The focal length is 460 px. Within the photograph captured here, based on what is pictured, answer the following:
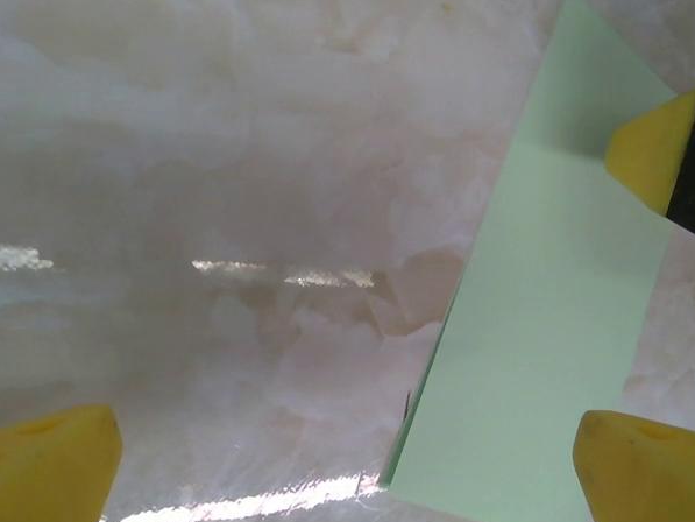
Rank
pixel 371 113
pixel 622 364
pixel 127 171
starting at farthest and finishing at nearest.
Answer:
1. pixel 622 364
2. pixel 371 113
3. pixel 127 171

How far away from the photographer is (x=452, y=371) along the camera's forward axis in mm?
151

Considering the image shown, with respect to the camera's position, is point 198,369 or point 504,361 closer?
point 198,369

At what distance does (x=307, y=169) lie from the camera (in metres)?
0.128

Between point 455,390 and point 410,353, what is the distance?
2.3 centimetres

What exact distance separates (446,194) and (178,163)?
0.268 ft

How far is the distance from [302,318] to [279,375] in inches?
0.66

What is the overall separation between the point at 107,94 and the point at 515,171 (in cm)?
12.8

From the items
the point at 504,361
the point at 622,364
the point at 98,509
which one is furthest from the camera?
the point at 622,364

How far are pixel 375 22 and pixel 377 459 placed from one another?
132 mm

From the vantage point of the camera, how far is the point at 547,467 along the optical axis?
0.172m

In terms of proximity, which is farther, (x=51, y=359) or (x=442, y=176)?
(x=442, y=176)

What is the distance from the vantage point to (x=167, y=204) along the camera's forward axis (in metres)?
0.113

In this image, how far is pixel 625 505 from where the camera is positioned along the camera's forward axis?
0.079 metres

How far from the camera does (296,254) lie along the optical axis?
128 millimetres

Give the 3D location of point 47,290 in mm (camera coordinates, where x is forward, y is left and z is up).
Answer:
(103, 68, -7)

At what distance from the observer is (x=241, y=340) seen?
12.2 cm

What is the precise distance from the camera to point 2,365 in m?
0.099

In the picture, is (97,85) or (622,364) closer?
(97,85)

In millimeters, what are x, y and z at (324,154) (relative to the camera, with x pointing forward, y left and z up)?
(130, 7, 30)

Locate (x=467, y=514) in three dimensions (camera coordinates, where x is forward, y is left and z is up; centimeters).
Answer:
(15.6, -4.1, -8.7)

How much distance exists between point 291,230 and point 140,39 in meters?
0.059

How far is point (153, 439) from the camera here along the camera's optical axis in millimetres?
113
